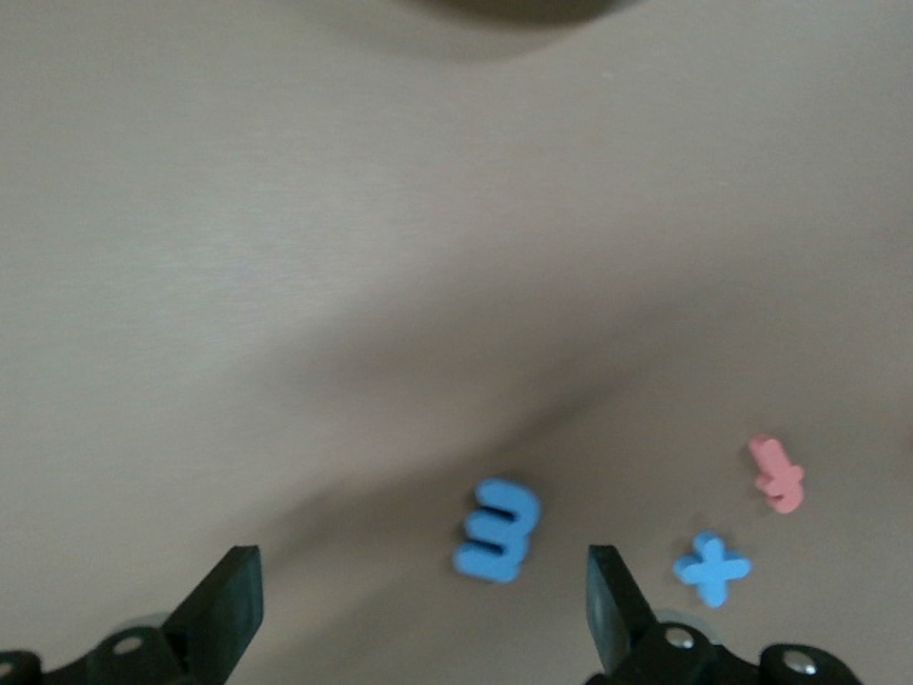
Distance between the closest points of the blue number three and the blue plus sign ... 6.4 centimetres
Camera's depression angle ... 82°
